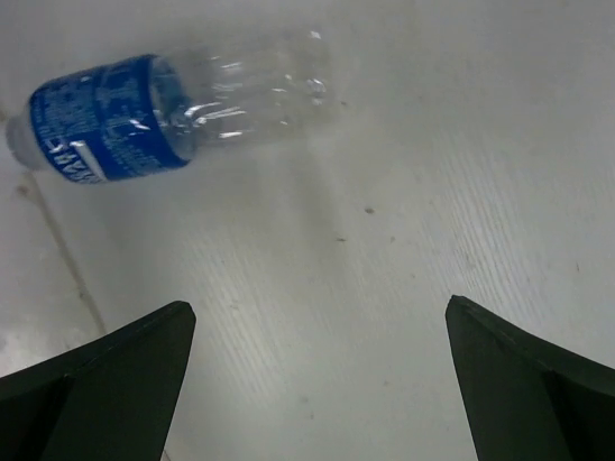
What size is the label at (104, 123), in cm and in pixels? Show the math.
True span ≈ 7.9 cm
Opposite edges: (36, 139), (184, 106)
Apparent span = √((184 − 36)² + (139 − 106)²) = 152 px
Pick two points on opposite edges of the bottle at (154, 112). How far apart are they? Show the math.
True span ≈ 6.2 cm
Opposite edges: (142, 55), (168, 170)
Apparent span = √((168 − 142)² + (170 − 55)²) = 118 px
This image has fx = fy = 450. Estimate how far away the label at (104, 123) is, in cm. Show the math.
Distance = focal length × true span / apparent span = 450 × 7.9 / 152 = 23.4 cm
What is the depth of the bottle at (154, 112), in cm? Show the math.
Distance = focal length × true span / apparent span = 450 × 6.2 / 118 = 23.6 cm
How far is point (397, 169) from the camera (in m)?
0.290
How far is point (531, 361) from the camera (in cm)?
8.9
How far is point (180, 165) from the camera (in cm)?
25.9
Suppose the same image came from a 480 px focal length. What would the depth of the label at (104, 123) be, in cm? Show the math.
Distance = focal length × true span / apparent span = 480 × 7.9 / 152 = 24.9 cm
